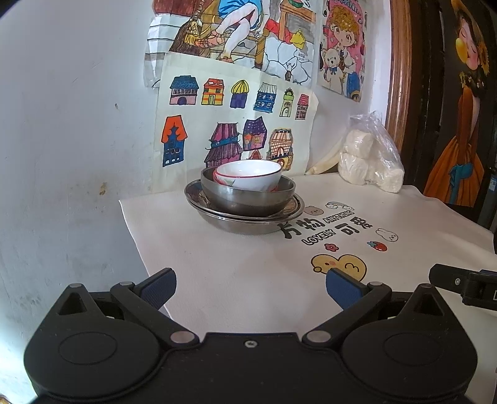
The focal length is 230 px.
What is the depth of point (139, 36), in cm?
23.1
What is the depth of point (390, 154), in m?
0.514
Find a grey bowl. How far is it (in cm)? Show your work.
Location: (235, 201)
Opposite edges: (202, 188), (290, 199)
Apparent span = √((290 − 202)² + (199 − 188)²) = 89 px
True span ≈ 10.9 cm
Distance from the camera = focal length × true span ÷ apparent span = 230 × 10.9 ÷ 89 = 28.2 cm
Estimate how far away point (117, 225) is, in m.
0.334
